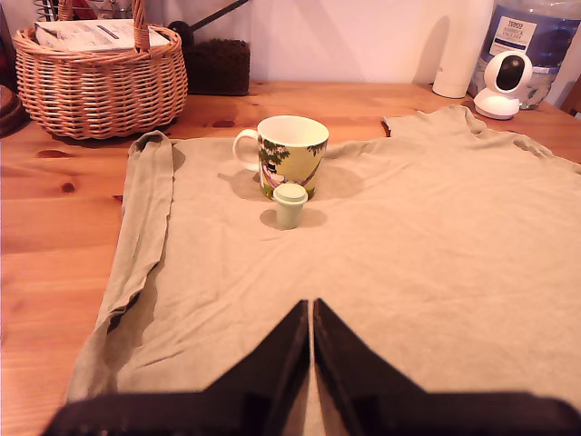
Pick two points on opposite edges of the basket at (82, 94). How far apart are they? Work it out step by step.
Real size ≈ 21.8 cm
Opposite edges: (20, 97), (182, 54)
Size in the image = √((182 - 20)² + (97 - 54)²) = 168 px
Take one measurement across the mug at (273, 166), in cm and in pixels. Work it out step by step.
Real size ≈ 10.3 cm
Opposite edges: (266, 195), (287, 115)
Size in the image = √((287 - 266)² + (195 - 115)²) = 83 px
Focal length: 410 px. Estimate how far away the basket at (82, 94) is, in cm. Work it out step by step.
Distance = focal length × real size / size in the image = 410 × 21.8 / 168 = 53.2 cm
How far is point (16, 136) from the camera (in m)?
0.563
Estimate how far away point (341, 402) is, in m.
0.077
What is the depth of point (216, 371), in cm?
30.1
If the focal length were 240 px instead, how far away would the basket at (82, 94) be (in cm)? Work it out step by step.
Distance = focal length × real size / size in the image = 240 × 21.8 / 168 = 31.1 cm
